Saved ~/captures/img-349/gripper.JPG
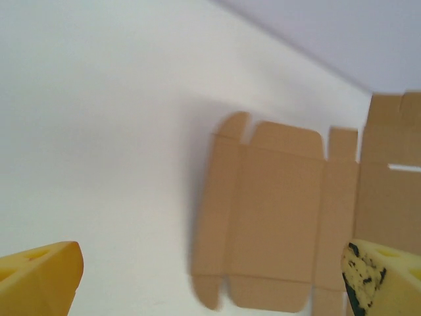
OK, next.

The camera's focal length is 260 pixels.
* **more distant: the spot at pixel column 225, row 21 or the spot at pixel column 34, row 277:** The spot at pixel column 225, row 21
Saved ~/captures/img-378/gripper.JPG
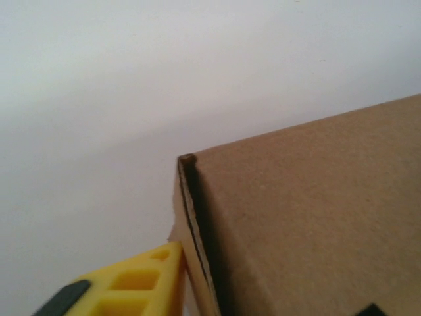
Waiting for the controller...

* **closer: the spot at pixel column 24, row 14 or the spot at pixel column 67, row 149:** The spot at pixel column 67, row 149
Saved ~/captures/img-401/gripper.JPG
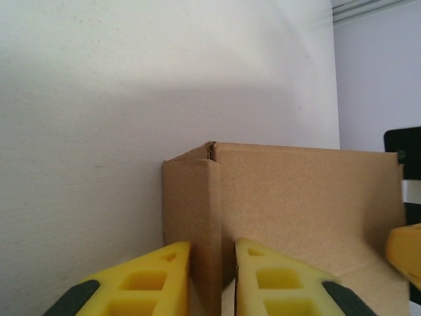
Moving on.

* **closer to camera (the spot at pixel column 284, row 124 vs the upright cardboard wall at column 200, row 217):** The upright cardboard wall at column 200, row 217
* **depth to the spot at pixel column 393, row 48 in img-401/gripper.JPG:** 61 cm
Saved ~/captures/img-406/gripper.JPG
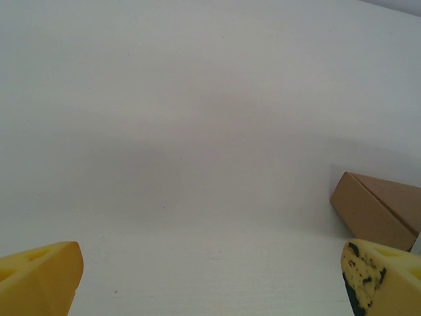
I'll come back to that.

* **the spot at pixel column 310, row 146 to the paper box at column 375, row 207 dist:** 11 cm
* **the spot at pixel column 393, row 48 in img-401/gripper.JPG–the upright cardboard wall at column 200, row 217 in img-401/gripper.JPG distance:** 74 cm
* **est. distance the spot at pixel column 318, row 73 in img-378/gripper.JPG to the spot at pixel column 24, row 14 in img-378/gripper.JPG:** 27 cm
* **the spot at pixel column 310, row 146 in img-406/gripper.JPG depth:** 31 cm
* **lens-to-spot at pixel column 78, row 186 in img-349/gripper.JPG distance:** 24 cm
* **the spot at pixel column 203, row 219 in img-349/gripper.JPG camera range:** 29 cm
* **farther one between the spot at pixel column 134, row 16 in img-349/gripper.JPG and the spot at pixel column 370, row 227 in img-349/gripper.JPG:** The spot at pixel column 134, row 16 in img-349/gripper.JPG
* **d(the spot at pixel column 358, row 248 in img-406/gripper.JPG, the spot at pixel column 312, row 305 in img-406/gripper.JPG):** 20 cm
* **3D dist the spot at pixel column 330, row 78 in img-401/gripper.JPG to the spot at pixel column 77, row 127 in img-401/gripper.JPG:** 60 cm
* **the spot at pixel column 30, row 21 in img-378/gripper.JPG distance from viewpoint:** 22 cm
